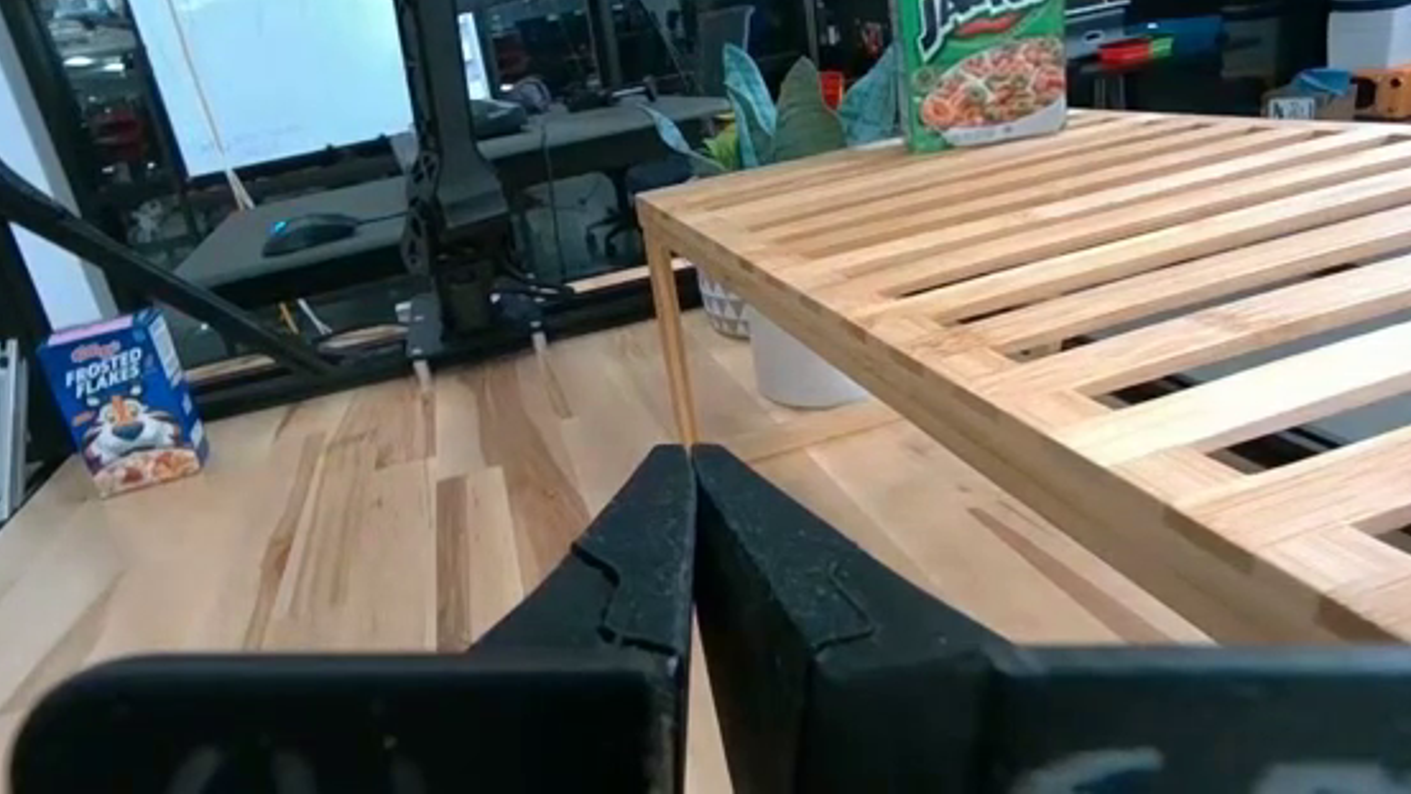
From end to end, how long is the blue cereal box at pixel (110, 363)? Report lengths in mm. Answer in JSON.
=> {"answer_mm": 124}
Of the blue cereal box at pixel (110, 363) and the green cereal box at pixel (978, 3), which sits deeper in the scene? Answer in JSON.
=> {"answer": "blue cereal box"}
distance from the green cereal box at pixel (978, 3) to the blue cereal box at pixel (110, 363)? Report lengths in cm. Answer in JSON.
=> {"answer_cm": 59.3}
